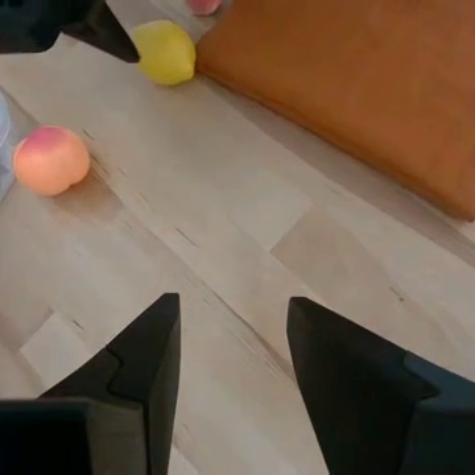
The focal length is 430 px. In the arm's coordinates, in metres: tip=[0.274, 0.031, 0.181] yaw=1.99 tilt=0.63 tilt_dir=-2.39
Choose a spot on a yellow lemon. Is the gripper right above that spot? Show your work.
Yellow lemon: at (161, 40)
Where the gripper would land: (272, 332)
Offset right in the image ≈ -0.067 m
Offset up in the image ≈ 0.206 m
Image right, in the arm's axes = (cos(yaw), sin(yaw)) = (cos(1.99), sin(1.99)) = (-0.407, 0.913)
Image up, in the arm's axes = (-sin(yaw), cos(yaw)) = (-0.913, -0.407)
Move = offset right * image right + offset up * image up = -0.067 * (-0.407, 0.913) + 0.206 * (-0.913, -0.407) = (-0.161, -0.145) m
New position = tip + move = (0.274, 0.031) + (-0.161, -0.145) = (0.113, -0.114) m
Length of the move = sqrt((-0.161)^2 + (-0.145)^2) = 0.217 m
Lined up (within 0.02 m)? 0.217 >= 0.02, so no
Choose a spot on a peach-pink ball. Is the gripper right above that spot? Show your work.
Peach-pink ball: at (50, 153)
Where the gripper would land: (272, 332)
Offset right in the image ≈ -0.144 m
Offset up in the image ≈ 0.122 m
Image right, in the arm's axes = (cos(yaw), sin(yaw)) = (cos(1.99), sin(1.99)) = (-0.407, 0.913)
Image up, in the arm's axes = (-sin(yaw), cos(yaw)) = (-0.913, -0.407)
Move = offset right * image right + offset up * image up = -0.144 * (-0.407, 0.913) + 0.122 * (-0.913, -0.407) = (-0.053, -0.181) m
New position = tip + move = (0.274, 0.031) + (-0.053, -0.181) = (0.221, -0.150) m
Length of the move = sqrt((-0.053)^2 + (-0.181)^2) = 0.189 m
Lined up (within 0.02 m)? 0.189 >= 0.02, so no
